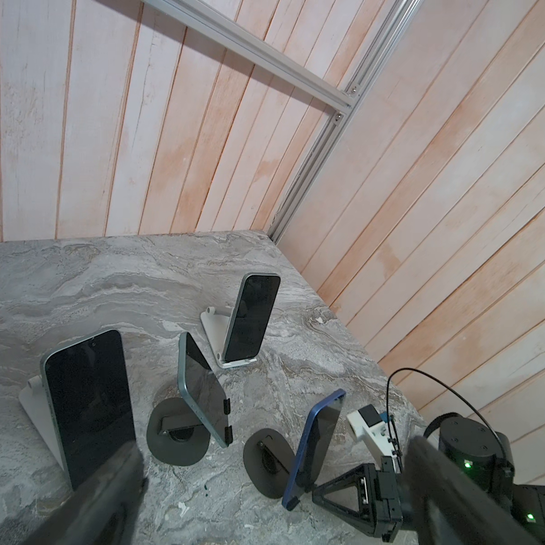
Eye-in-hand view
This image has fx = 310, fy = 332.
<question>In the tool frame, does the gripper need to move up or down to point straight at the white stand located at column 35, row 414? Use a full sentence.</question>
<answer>In gripper coordinates, pointing straight at the white stand located at column 35, row 414 requires the gripper to move down.</answer>
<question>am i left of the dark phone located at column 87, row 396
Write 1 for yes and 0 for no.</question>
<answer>0</answer>
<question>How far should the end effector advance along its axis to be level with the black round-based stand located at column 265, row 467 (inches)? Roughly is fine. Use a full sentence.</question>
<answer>Along where the gripper points, the separation between its tips and the black round-based stand located at column 265, row 467 is 8 in.</answer>
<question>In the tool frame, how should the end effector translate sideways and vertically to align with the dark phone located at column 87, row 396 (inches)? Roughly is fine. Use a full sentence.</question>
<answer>In the end effector's frame, pointing the fingers straight at the dark phone located at column 87, row 396 calls for a shift of 7 in to the left and 5 in down.</answer>
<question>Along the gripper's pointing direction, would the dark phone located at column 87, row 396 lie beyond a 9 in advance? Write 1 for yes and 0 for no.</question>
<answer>0</answer>
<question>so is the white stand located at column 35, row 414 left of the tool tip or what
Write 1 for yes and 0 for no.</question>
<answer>1</answer>
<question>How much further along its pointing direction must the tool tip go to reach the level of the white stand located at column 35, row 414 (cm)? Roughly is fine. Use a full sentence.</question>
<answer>Only counting the approach direction, the white stand located at column 35, row 414 is forward of the fingertip plane by 18 cm.</answer>
